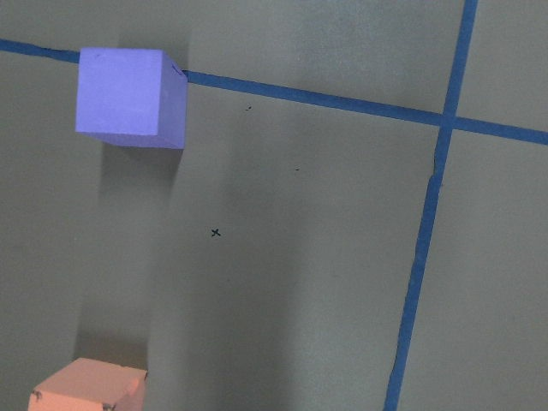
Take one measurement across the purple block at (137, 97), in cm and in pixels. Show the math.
Real size: about 7.9 cm
Endpoints: (77, 95), (186, 100)
Size in the image = sqrt((186 - 77)^2 + (100 - 95)^2) = 109 px
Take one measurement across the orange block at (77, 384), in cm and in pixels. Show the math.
Real size: about 7.6 cm
Endpoints: (39, 384), (145, 384)
Size in the image = 145 - 39 = 106 px
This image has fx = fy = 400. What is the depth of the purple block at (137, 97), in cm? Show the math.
Distance from the camera = focal length * real size / size in the image = 400 * 7.9 / 109 = 29.0 cm
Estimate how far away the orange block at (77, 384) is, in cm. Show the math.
Distance from the camera = focal length * real size / size in the image = 400 * 7.6 / 106 = 28.7 cm
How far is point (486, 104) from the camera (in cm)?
31.1
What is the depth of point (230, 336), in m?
0.32
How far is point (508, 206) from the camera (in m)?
0.31
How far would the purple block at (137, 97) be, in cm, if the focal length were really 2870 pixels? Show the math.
Distance from the camera = focal length * real size / size in the image = 2870 * 7.9 / 109 = 208.0 cm
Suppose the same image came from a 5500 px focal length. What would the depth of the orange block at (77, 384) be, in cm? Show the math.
Distance from the camera = focal length * real size / size in the image = 5500 * 7.6 / 106 = 394.3 cm
